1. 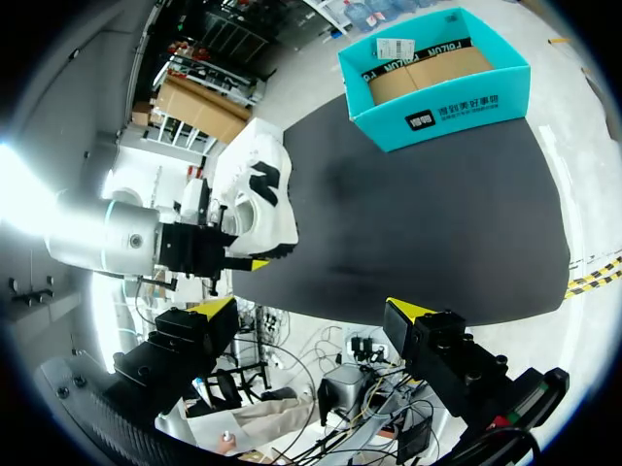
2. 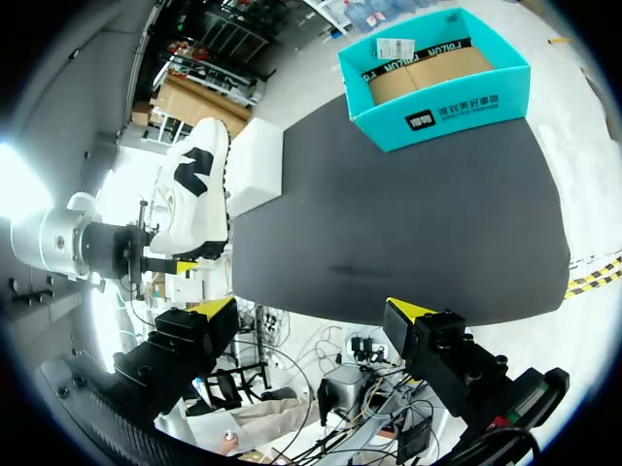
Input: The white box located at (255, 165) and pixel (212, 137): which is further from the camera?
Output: white box located at (255, 165)
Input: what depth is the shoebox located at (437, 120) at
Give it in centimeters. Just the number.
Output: 31.7
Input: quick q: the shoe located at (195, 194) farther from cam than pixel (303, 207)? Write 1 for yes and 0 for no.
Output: 0
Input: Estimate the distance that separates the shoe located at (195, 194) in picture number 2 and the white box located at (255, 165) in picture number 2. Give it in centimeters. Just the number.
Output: 44.1
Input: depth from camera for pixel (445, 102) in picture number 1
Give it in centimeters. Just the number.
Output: 26.3
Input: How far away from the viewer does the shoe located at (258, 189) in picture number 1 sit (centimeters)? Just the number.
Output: 35.3
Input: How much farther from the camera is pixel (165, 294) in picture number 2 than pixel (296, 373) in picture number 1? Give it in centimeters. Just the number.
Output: 178.3
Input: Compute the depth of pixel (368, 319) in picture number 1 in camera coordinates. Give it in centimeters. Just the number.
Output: 44.0
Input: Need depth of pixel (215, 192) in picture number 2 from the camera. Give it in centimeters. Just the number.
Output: 28.4
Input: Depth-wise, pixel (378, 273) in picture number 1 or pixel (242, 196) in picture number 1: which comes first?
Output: pixel (242, 196) in picture number 1
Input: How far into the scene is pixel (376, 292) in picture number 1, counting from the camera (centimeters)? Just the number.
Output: 43.9
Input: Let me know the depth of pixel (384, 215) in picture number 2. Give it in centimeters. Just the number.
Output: 45.3
